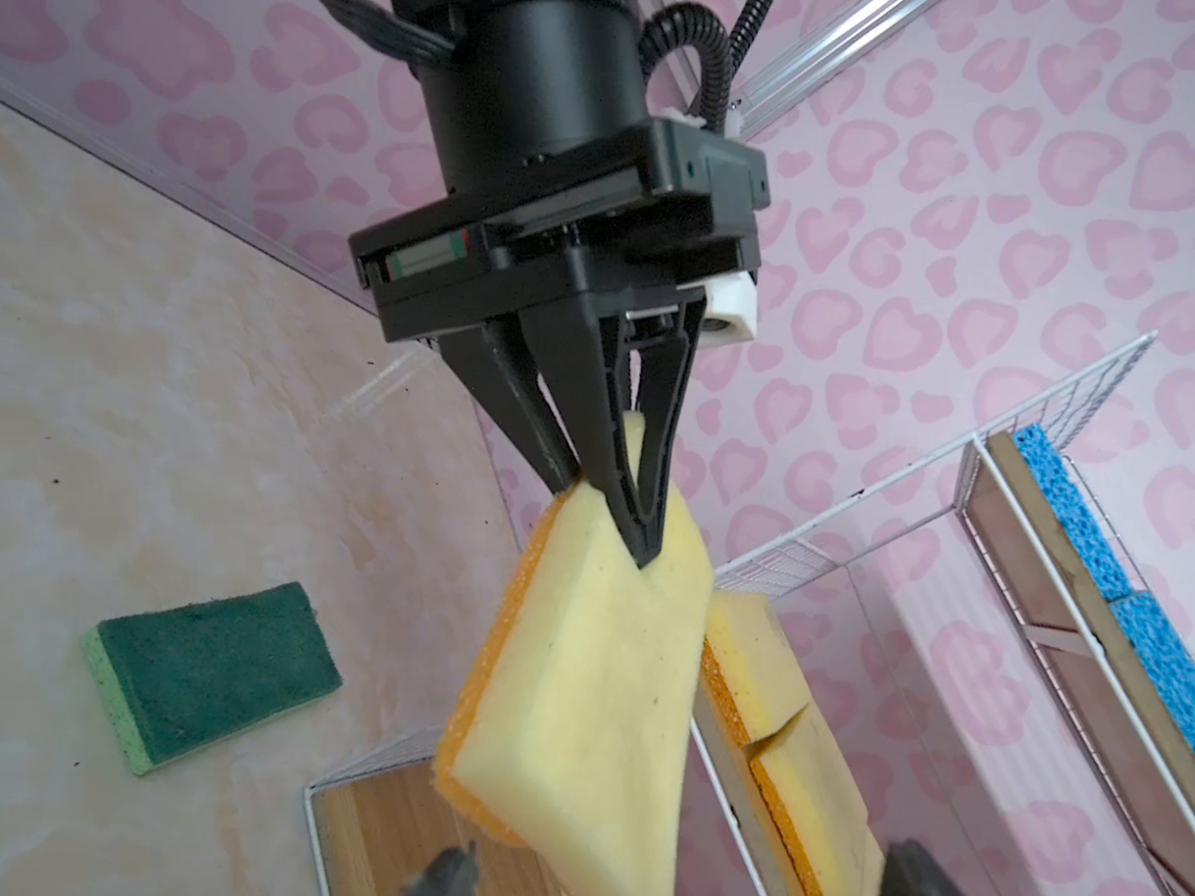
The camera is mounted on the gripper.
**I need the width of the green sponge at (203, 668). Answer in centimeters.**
6.8 cm.

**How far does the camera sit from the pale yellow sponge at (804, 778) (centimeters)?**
30.9 cm.

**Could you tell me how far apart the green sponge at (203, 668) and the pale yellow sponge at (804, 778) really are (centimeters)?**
31.2 cm.

